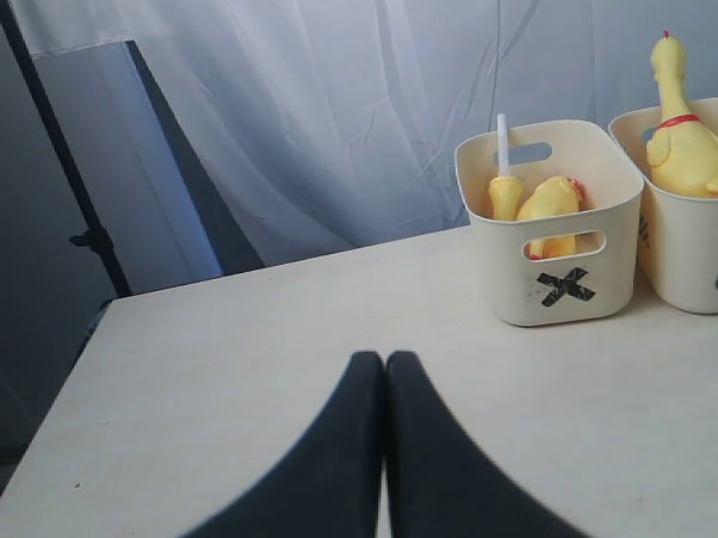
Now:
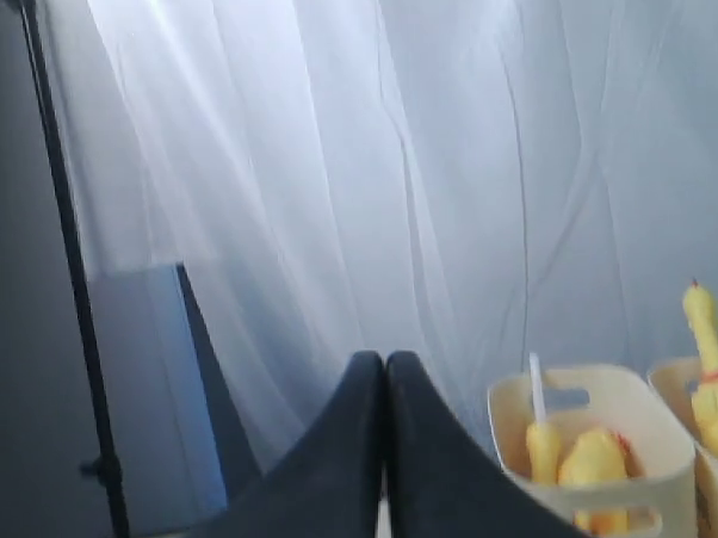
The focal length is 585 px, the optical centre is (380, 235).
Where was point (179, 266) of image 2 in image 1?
[129, 43]
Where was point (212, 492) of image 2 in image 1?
[205, 263]
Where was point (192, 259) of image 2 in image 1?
[142, 36]
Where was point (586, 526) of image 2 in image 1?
[538, 254]
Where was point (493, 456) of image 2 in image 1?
[460, 212]
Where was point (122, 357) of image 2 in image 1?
[90, 144]
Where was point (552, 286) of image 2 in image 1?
[522, 44]
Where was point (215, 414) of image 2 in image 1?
[195, 194]
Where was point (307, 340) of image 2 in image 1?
[276, 116]
